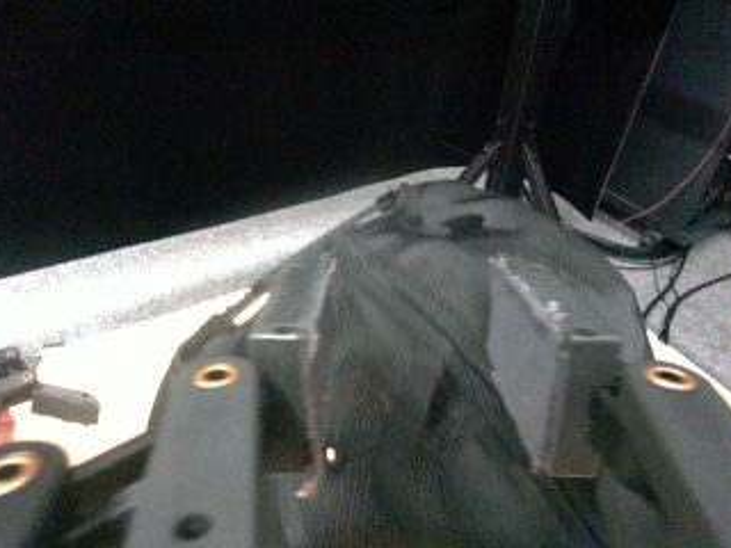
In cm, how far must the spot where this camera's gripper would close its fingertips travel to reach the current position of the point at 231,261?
122.6

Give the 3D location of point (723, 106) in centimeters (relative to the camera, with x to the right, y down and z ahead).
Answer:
(84.0, -39.5, 116.2)

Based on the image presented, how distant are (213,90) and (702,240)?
5.076 feet

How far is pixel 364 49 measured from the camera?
1181mm

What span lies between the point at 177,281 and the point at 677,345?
1267mm

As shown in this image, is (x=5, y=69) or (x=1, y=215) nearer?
(x=5, y=69)

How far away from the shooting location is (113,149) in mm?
1038

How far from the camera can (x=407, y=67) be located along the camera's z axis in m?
1.27

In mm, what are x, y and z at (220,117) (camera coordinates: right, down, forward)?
(-327, -354, 1117)

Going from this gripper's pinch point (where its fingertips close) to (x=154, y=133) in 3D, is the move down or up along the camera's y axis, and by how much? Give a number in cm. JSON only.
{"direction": "up", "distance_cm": 30.9}

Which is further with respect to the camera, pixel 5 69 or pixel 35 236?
pixel 35 236

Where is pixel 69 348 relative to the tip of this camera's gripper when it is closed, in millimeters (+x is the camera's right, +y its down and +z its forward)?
(-279, 62, 339)

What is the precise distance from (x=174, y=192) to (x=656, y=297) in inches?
51.99

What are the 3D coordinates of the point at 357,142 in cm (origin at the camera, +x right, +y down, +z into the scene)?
(-2.2, -36.0, 135.9)

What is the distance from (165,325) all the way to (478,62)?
1.21 metres

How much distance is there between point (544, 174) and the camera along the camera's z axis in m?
1.50

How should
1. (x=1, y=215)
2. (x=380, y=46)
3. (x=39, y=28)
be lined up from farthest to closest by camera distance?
1. (x=380, y=46)
2. (x=1, y=215)
3. (x=39, y=28)

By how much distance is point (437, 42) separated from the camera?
1266 millimetres

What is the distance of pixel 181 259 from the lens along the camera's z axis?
128.2 cm

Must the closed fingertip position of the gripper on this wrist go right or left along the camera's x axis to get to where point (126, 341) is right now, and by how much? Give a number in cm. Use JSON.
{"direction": "left", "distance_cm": 22.9}

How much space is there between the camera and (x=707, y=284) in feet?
4.74

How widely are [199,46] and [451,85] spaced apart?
0.69 metres

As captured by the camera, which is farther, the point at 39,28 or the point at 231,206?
the point at 231,206

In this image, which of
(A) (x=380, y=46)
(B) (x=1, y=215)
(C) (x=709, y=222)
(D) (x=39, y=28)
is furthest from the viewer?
(C) (x=709, y=222)

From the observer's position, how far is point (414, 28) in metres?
1.21

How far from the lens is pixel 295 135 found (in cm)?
124.8

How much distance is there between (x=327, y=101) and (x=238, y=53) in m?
0.26
